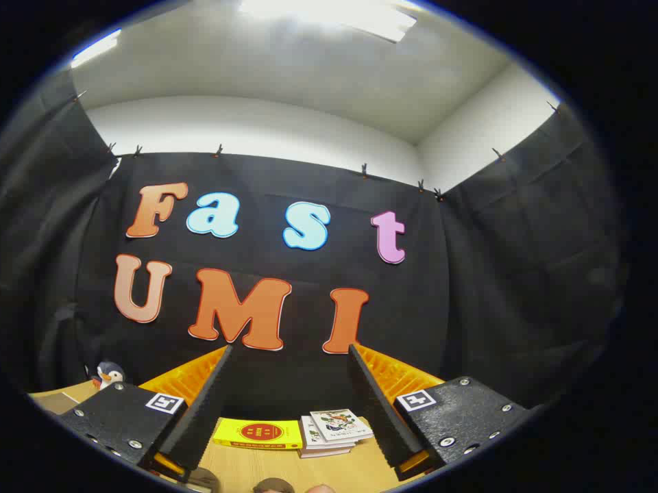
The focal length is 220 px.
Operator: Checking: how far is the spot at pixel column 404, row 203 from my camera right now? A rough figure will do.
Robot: 116 centimetres
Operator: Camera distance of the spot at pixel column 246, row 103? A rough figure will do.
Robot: 160 centimetres
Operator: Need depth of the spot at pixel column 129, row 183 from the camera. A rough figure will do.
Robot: 83 centimetres
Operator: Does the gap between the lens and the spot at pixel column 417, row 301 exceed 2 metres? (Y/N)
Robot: N
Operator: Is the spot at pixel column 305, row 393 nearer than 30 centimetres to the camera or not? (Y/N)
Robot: N
